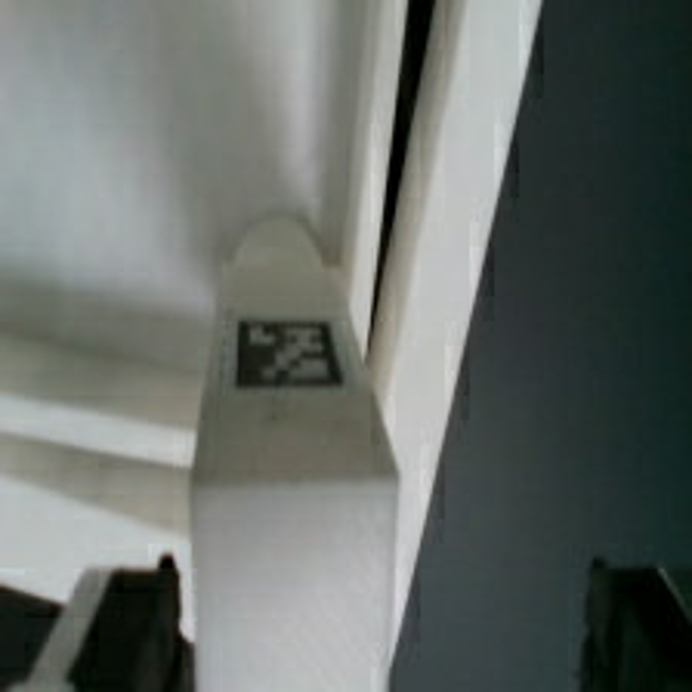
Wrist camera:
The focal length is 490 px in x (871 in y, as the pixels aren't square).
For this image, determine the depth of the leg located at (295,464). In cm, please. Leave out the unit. 7.5
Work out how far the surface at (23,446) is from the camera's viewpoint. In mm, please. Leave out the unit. 139
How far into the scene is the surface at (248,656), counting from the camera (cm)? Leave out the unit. 7.6
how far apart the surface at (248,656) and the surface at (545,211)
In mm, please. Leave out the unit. 144
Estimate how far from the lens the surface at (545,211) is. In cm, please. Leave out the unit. 17.8
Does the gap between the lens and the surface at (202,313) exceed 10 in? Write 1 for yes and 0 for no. 0
